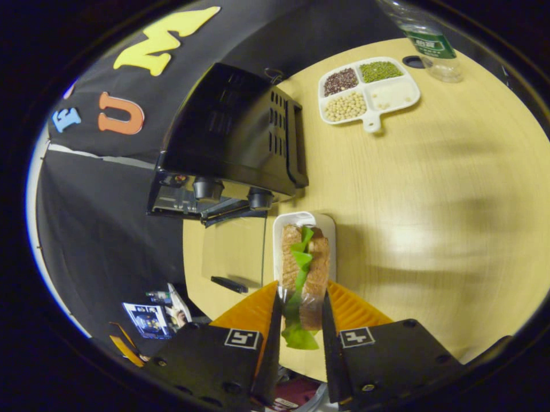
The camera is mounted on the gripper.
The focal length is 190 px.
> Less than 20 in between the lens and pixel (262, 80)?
yes
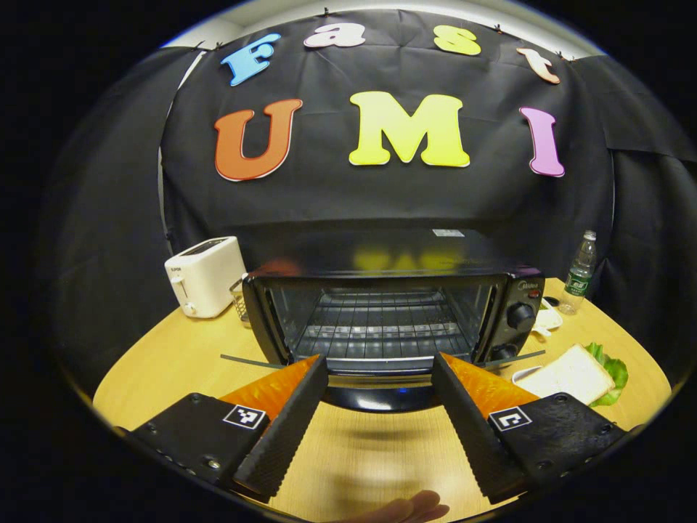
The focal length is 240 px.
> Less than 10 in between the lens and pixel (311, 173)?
no
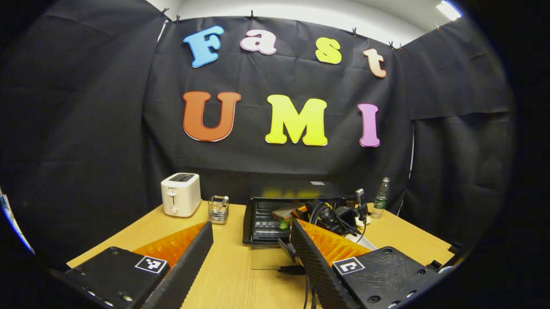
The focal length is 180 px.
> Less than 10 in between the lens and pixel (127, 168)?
no
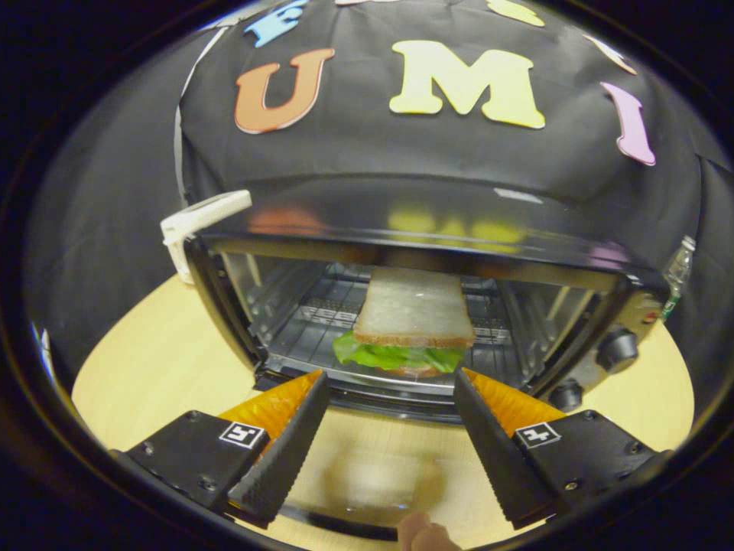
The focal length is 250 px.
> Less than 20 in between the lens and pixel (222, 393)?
yes
